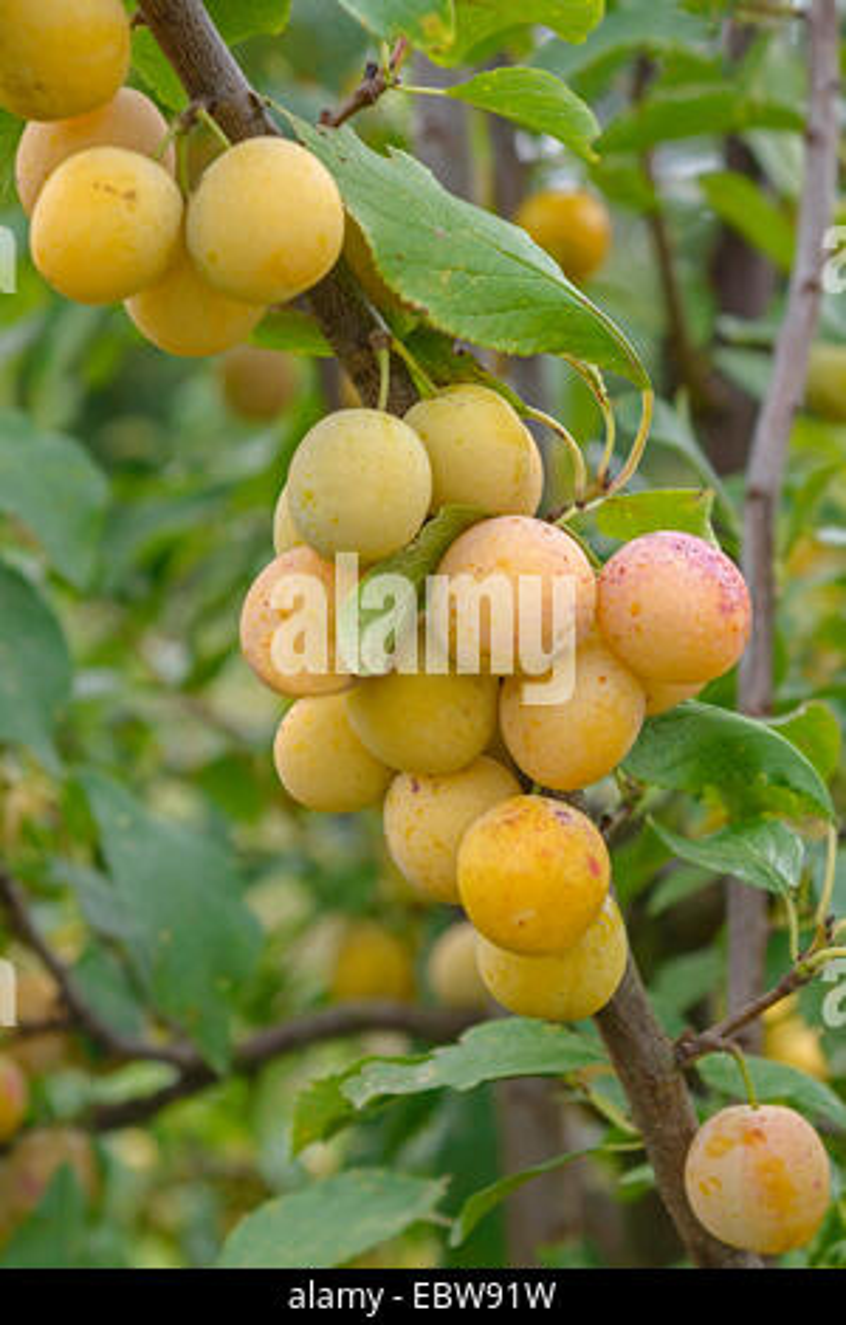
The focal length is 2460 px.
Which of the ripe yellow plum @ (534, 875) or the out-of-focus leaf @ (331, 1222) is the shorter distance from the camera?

ripe yellow plum

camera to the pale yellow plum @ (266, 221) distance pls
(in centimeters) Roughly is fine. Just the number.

39

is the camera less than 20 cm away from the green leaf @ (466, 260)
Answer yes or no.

No

